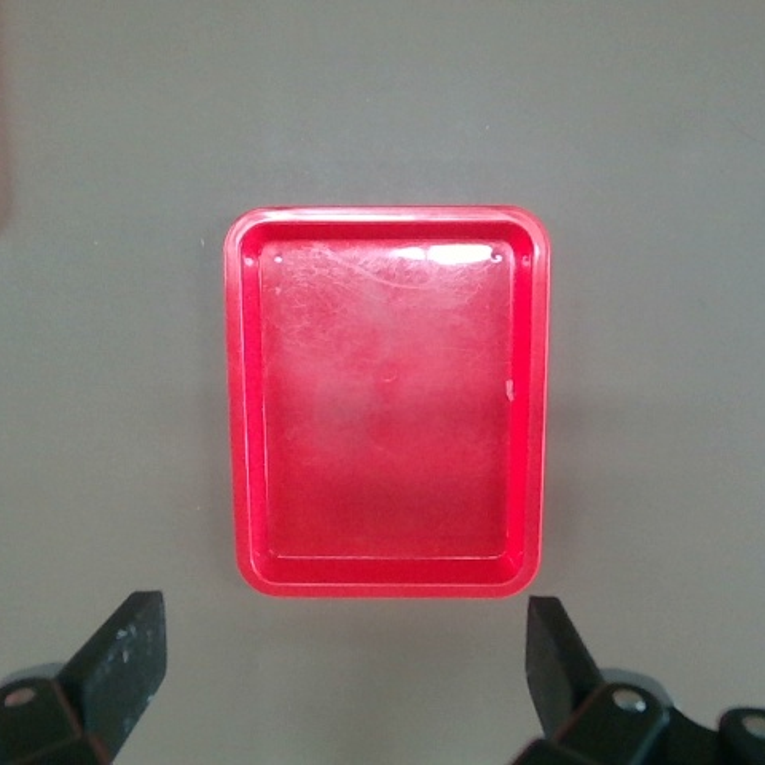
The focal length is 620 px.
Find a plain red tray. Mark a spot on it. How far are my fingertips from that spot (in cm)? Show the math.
Where the fingertips would meet: at (352, 609), depth ≈ 16.4 cm
Plain red tray: at (386, 327), depth ≈ 53.8 cm
Ahead = object depth − fingertip depth = 53.8 − 16.4 = 37.4 cm
Right of the fingertips ≈ 0.5 cm
Down from the fingertips ≈ -11.0 cm
Distance = √(ahead² + right² + down²) = √(37.4² + 0.5² + (-11.0)²) = 39.0 cm
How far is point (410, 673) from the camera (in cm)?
58.7
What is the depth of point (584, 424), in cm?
54.8
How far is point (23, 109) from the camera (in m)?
0.517
